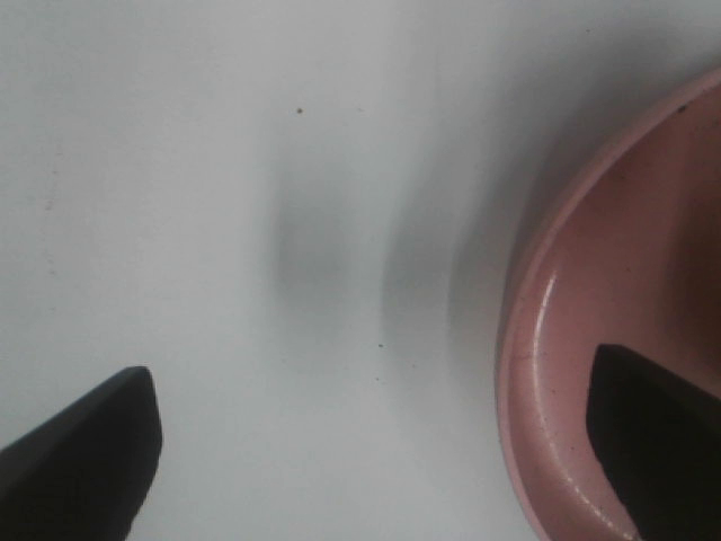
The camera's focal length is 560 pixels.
Question: Depth estimate for the pink plate at (586, 337), please.
Answer: 18 cm

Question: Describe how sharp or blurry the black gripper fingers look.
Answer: Blurry and out of focus

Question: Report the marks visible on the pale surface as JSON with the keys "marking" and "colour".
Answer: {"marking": "small specks", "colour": "dark"}

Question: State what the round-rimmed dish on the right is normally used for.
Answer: Holding or serving food

Question: Work out how far the point at (578, 393) is from the camera's viewpoint.
Answer: 18 cm

